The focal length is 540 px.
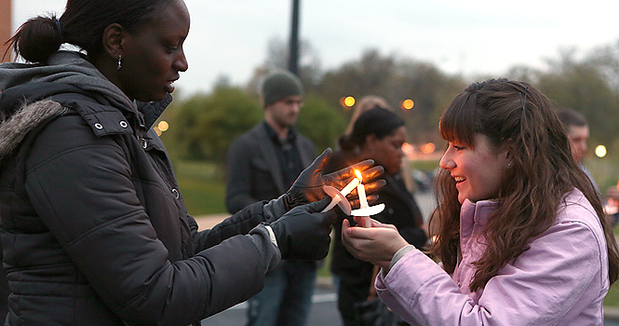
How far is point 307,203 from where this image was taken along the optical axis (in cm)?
196

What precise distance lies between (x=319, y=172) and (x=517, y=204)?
0.68 meters

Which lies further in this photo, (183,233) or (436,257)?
(436,257)

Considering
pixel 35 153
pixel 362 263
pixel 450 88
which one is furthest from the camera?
pixel 450 88

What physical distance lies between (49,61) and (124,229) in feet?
1.95

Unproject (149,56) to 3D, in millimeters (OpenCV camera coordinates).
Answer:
(-462, -307, 1562)

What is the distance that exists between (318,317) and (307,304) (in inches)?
85.9

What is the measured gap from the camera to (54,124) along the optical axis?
136cm

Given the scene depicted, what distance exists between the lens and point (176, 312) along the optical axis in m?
1.40

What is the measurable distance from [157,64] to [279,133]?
2851 mm

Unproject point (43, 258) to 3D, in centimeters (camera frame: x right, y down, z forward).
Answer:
(-69, 25, 140)

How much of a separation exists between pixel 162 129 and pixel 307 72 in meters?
5.68

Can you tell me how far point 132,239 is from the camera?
133 cm

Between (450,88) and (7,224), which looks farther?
(450,88)

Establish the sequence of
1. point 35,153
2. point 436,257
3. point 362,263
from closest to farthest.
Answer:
point 35,153
point 436,257
point 362,263

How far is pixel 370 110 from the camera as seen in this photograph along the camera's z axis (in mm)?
3998

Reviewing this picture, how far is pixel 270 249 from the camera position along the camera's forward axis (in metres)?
1.58

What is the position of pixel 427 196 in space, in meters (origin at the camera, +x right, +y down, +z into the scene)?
(4.86, 1.40, 22.28)

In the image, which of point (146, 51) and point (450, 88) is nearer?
point (146, 51)

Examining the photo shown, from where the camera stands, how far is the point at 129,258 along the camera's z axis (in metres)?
1.32

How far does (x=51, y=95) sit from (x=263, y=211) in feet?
2.94

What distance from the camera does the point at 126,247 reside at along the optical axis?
1.32m

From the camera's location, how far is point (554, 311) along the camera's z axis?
5.04ft
